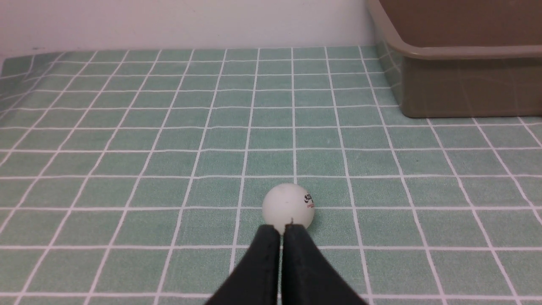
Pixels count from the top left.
distance from camera to point <153, 219>:
0.300 m.
nearer of point <406, 38> and point <229, 237>:
Point <229, 237>.
front-most of point <303, 231>, point <206, 127>:
Point <303, 231>.
point <229, 237> distance from point <312, 62>:
0.298 m.
